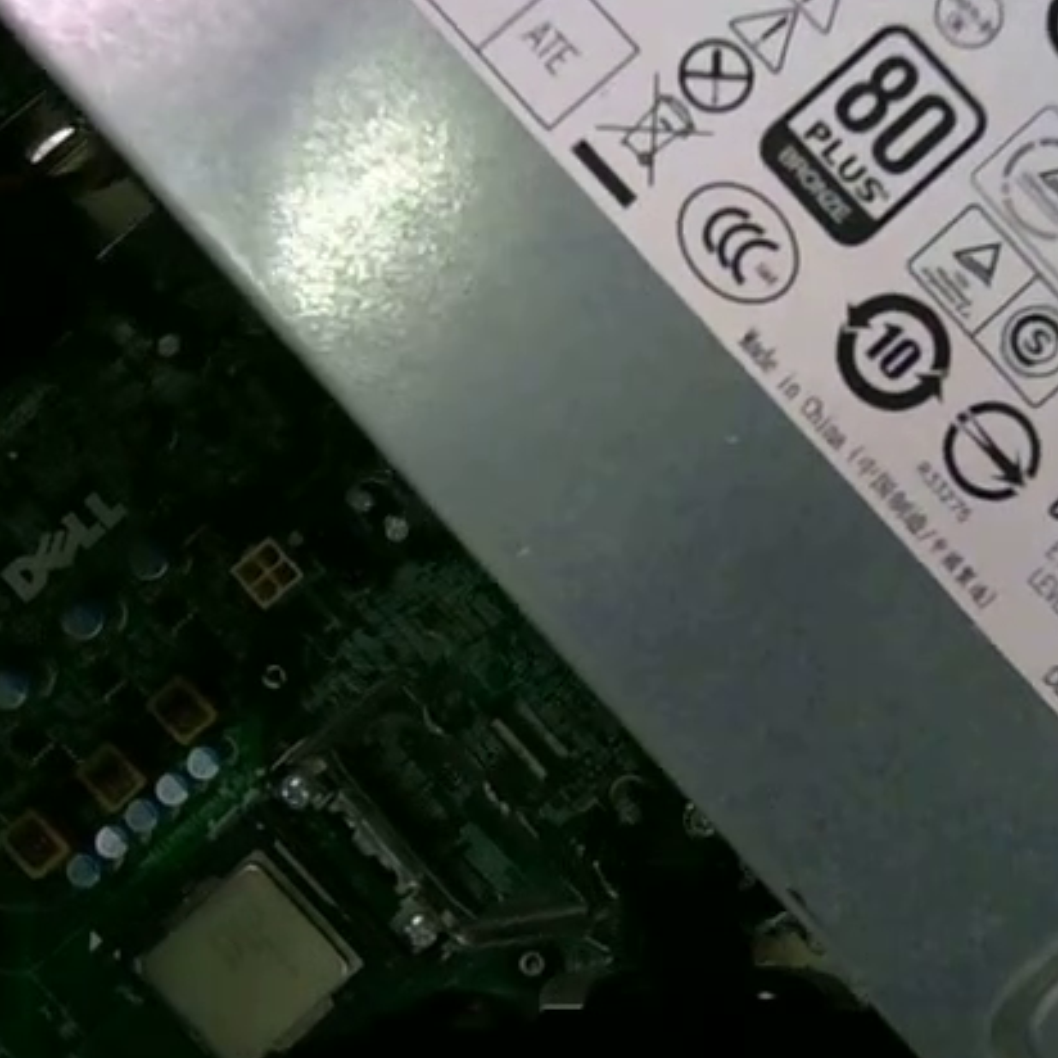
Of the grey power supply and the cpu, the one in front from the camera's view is the grey power supply.
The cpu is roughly 3.3 cm across.
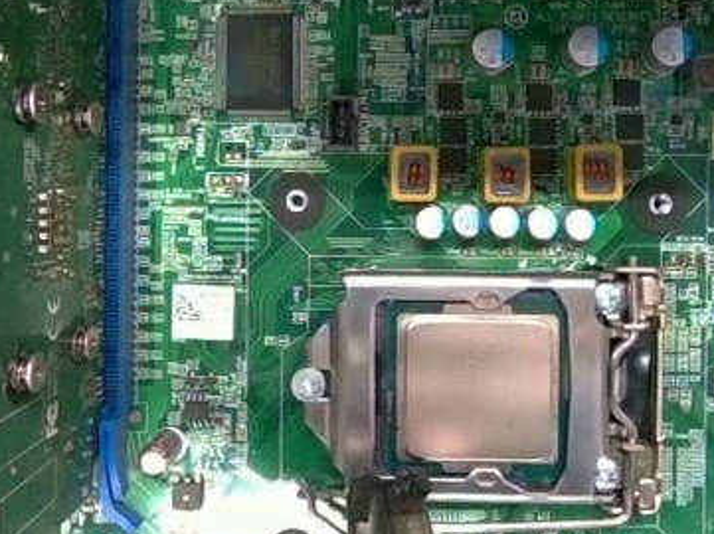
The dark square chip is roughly 1.5 cm across.
